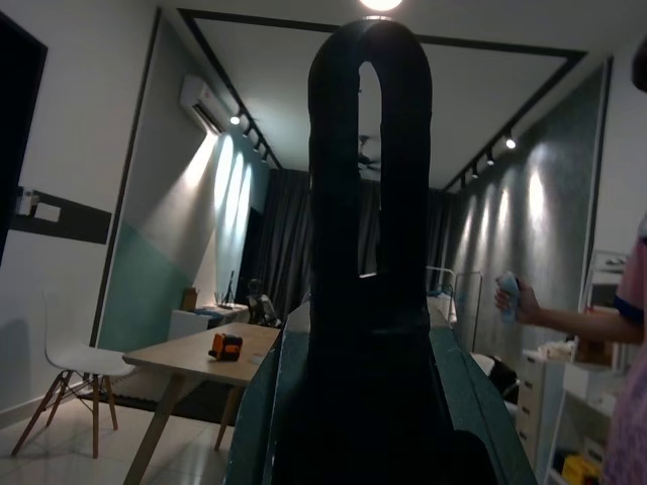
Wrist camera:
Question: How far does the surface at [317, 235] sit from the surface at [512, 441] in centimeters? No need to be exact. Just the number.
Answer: 5

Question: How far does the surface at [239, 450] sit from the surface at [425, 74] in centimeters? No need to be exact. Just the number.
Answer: 7

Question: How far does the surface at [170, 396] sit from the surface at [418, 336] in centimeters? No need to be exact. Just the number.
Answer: 135

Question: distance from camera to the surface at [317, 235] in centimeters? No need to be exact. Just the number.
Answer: 7

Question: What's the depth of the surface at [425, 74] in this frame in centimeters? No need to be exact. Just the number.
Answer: 7

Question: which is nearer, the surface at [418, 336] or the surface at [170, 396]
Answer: surface at [418, 336]

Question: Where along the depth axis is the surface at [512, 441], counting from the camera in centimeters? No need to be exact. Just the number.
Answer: 6

